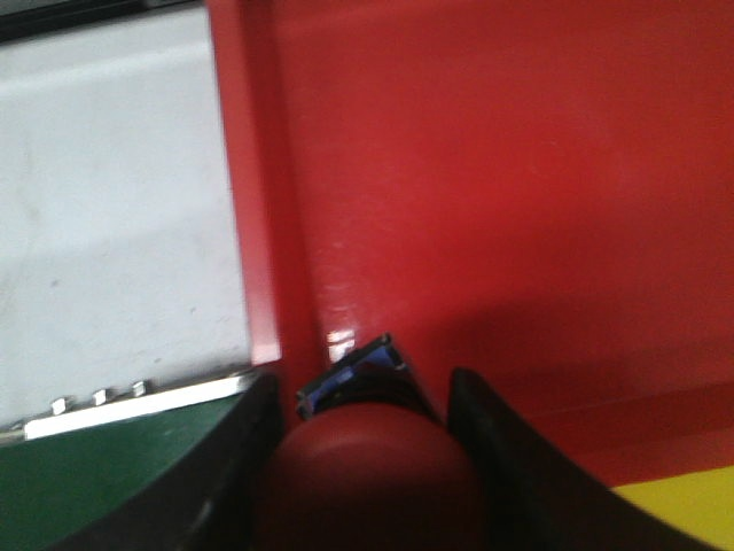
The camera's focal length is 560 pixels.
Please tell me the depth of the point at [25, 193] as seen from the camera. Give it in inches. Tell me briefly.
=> Roughly 10.5 inches from the viewpoint.
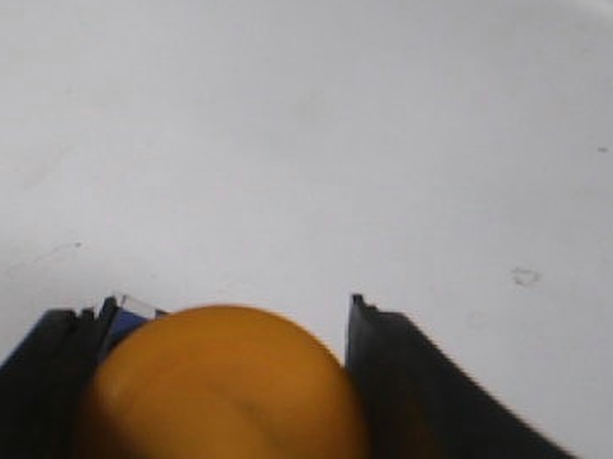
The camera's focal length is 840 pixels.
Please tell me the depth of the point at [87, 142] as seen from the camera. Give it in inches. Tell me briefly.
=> Roughly 10.6 inches from the viewpoint.
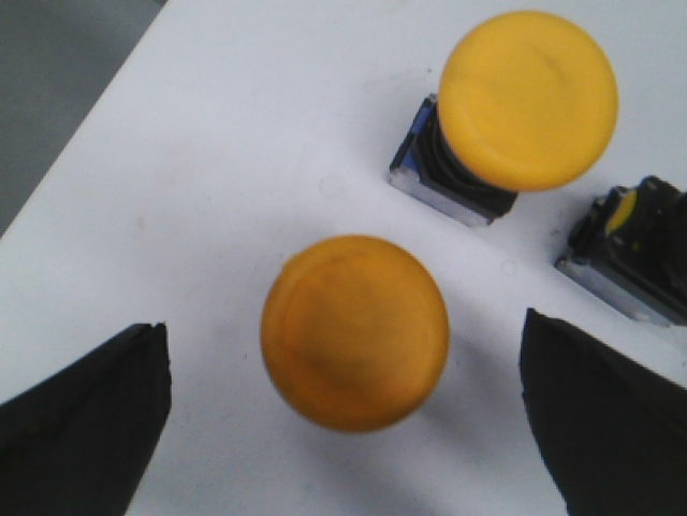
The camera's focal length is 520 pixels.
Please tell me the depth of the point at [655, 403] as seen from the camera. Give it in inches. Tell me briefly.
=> Roughly 2.8 inches from the viewpoint.
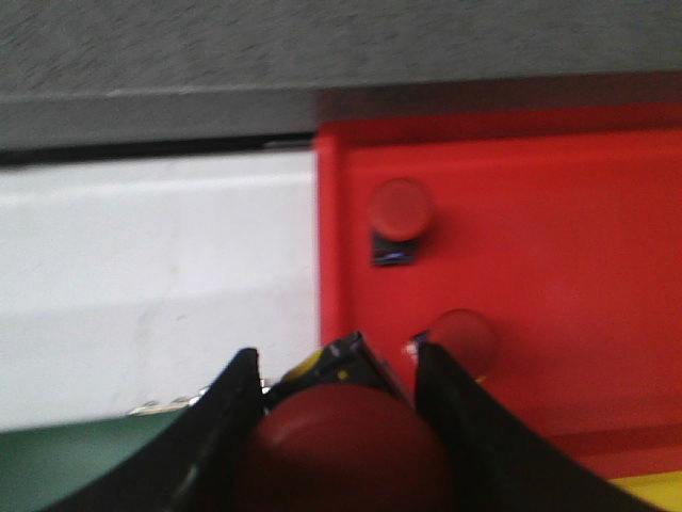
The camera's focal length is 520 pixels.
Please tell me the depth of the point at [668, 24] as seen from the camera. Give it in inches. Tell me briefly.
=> Roughly 12.5 inches from the viewpoint.
